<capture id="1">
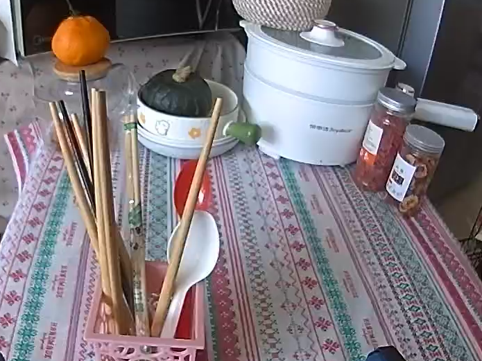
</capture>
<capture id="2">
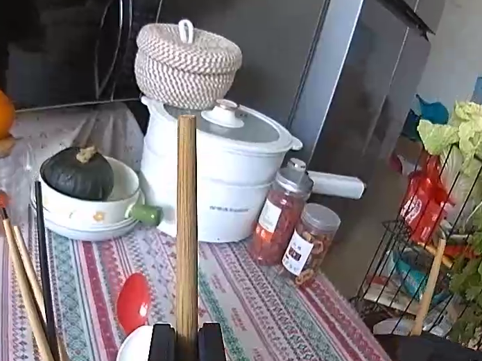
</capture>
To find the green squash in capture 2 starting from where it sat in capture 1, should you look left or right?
Left

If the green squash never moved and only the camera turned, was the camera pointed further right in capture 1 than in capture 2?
No

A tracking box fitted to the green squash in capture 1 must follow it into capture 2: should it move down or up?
Down

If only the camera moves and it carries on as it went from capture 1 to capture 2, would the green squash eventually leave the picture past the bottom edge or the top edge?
The bottom edge

